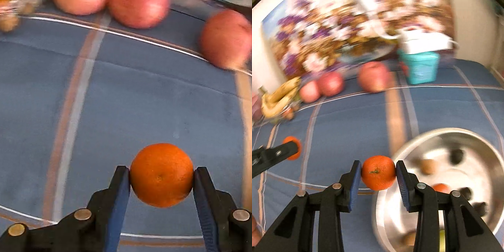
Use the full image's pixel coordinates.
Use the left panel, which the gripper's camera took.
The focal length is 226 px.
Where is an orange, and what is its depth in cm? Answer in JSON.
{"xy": [161, 174], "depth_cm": 11.1}
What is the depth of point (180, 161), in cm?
11.6
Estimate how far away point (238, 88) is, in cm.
29.1
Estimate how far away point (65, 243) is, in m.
0.061
